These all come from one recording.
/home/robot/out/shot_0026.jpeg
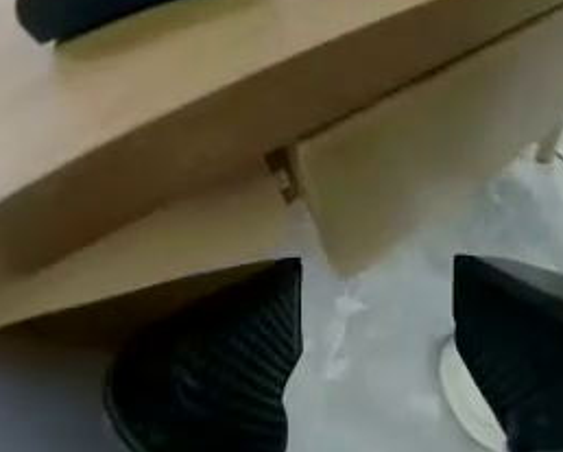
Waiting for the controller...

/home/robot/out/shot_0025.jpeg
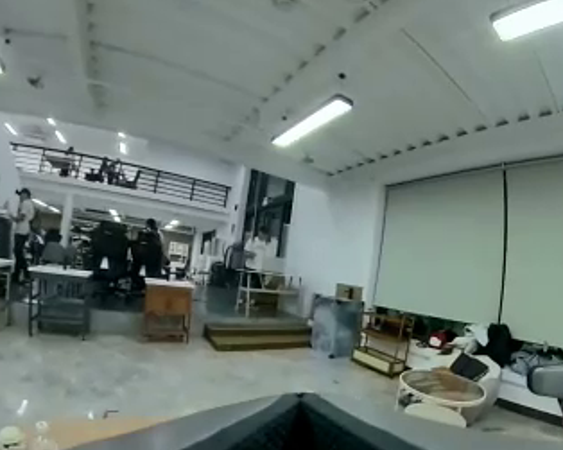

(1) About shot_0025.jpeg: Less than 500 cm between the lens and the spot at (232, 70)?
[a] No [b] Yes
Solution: b
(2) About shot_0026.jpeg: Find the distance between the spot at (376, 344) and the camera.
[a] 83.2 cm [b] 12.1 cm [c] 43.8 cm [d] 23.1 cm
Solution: c
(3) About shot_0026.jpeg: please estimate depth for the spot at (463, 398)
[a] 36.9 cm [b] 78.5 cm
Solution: a
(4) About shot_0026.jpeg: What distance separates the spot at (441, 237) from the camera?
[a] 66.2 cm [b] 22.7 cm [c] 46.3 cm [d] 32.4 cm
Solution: c
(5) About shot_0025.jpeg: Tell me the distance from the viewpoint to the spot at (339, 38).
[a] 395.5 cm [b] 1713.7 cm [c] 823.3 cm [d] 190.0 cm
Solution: d
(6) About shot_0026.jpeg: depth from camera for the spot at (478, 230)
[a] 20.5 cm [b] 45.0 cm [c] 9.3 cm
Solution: b
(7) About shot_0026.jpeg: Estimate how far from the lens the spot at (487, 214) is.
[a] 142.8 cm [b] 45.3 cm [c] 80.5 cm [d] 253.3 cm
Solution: b
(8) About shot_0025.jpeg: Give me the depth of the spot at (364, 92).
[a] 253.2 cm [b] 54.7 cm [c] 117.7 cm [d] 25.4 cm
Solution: a
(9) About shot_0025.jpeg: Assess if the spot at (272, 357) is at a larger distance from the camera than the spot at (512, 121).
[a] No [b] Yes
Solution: b
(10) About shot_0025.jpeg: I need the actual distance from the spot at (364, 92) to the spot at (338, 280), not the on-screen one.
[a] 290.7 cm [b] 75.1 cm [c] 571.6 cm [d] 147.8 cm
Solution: a
